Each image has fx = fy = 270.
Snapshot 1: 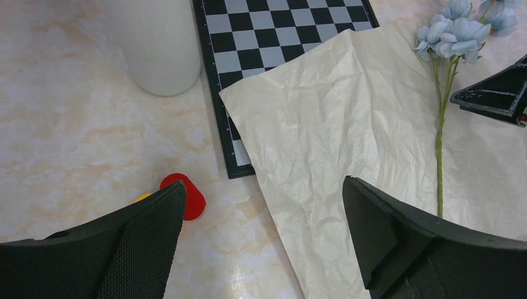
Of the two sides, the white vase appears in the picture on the left.
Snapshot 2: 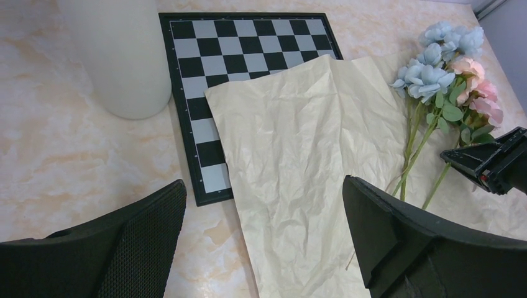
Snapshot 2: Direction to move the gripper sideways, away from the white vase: right.
